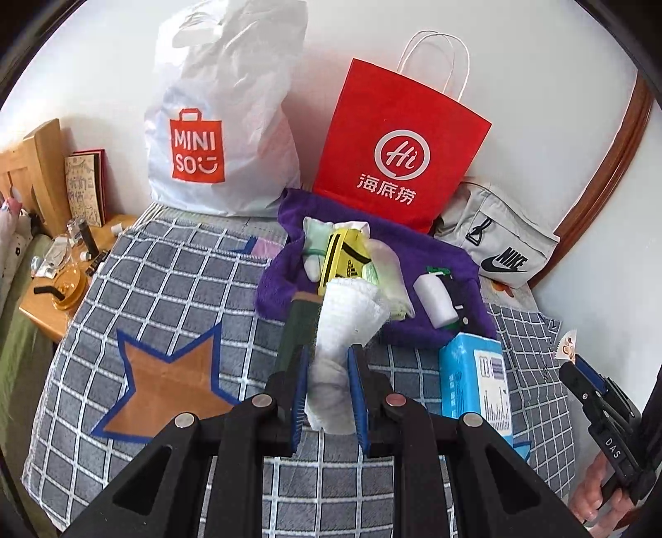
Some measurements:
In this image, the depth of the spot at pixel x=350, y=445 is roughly 226 mm.
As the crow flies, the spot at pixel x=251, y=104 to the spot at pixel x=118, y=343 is 300 mm.
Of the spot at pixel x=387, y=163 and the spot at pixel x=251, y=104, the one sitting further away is the spot at pixel x=387, y=163.
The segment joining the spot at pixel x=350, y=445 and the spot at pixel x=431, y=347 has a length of 169 mm.
